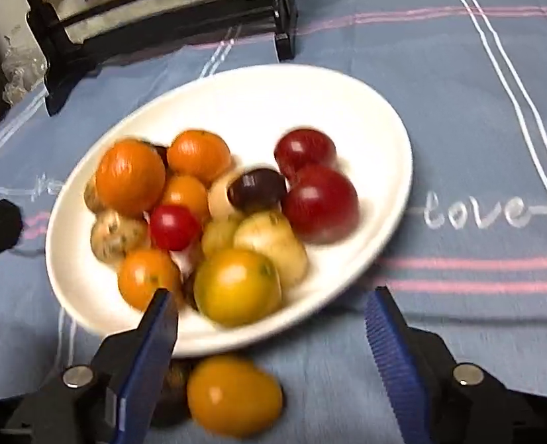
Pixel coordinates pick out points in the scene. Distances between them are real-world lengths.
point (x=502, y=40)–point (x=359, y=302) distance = 0.30m
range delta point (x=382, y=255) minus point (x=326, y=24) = -0.22m
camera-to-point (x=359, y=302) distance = 0.21m
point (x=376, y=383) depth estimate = 0.17m
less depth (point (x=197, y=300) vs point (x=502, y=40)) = point (x=197, y=300)
